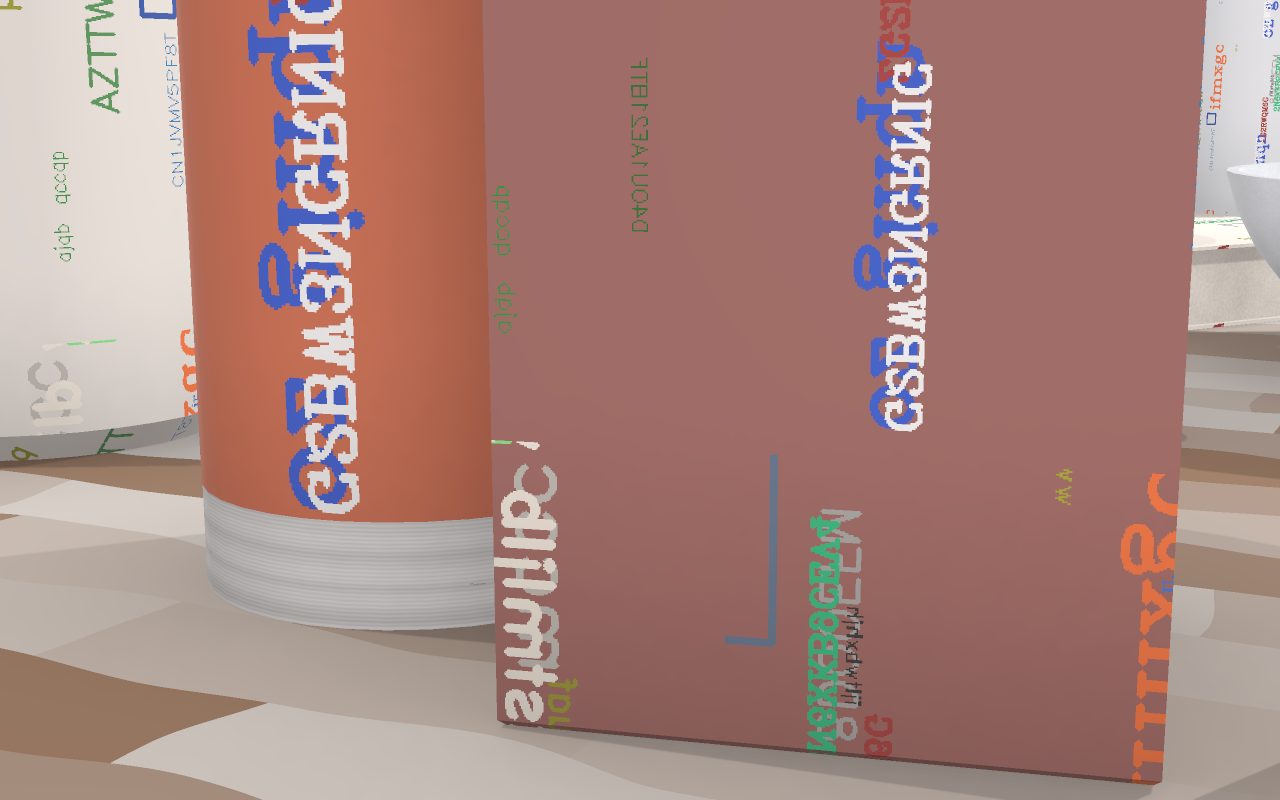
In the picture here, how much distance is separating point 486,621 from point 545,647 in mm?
41

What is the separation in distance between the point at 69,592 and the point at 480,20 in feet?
0.338

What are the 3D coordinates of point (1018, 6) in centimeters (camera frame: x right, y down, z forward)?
(3.7, -3.8, 16.5)

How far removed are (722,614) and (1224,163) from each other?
48.6 centimetres

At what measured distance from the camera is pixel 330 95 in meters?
0.215

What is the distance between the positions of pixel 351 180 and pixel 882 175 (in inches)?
3.01

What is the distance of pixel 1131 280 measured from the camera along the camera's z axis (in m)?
0.167

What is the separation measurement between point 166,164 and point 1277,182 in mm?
255

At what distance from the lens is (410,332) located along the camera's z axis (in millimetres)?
220

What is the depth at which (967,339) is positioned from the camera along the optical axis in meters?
0.172

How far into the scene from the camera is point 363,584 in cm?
22.6

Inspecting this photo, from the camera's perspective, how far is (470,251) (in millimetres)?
220

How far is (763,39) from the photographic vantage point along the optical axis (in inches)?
6.76

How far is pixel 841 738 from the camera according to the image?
18.3cm

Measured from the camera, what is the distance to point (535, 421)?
18.5 centimetres

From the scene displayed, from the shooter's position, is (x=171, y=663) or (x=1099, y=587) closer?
(x=1099, y=587)

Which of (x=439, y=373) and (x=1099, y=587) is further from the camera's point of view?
(x=439, y=373)

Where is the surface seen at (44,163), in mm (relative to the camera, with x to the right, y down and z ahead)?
(-112, -44, 316)

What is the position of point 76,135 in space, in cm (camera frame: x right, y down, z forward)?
(-10.6, -5.0, 31.8)

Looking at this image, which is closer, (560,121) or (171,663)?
(560,121)

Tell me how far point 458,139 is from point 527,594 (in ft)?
0.205
